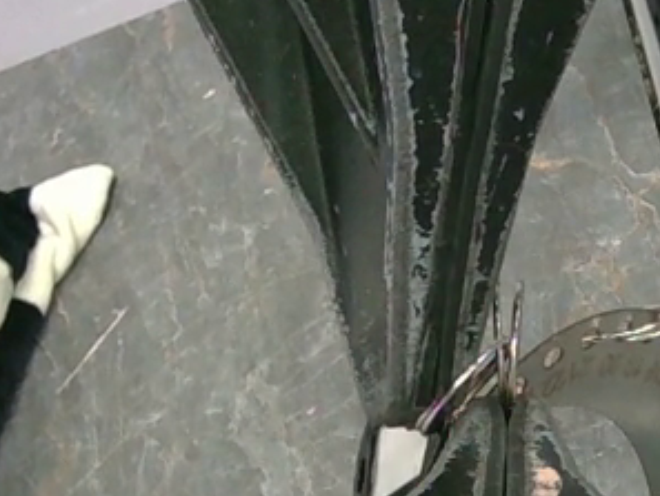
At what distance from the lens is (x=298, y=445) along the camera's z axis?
0.539 meters

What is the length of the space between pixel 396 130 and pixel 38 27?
0.944m

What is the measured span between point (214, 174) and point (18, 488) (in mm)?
248

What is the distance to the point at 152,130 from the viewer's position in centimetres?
80.1

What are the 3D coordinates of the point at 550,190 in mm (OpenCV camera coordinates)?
(131, -35, 563)

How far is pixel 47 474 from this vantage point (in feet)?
2.027

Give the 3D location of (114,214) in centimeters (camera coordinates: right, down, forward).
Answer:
(-15.3, -2.3, 75.2)

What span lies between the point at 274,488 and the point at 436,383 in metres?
0.422

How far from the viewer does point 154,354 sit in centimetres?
63.9

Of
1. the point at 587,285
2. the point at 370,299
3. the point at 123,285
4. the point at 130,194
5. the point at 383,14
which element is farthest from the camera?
the point at 130,194

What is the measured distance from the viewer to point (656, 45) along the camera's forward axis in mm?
585

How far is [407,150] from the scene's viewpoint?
11.2 centimetres

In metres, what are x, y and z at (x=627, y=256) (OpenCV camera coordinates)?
(0.162, 0.004, 0.506)

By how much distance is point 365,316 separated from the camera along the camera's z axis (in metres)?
0.130

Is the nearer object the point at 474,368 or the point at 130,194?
the point at 474,368

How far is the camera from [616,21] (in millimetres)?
623

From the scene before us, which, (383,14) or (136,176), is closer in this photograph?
(383,14)

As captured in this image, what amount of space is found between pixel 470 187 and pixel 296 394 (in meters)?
0.456

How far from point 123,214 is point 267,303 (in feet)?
0.590

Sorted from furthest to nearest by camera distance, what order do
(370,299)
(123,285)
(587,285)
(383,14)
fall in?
(123,285) > (587,285) > (370,299) > (383,14)

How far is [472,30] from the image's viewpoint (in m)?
0.109

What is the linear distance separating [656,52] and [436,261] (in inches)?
20.36

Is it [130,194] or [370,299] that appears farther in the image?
[130,194]
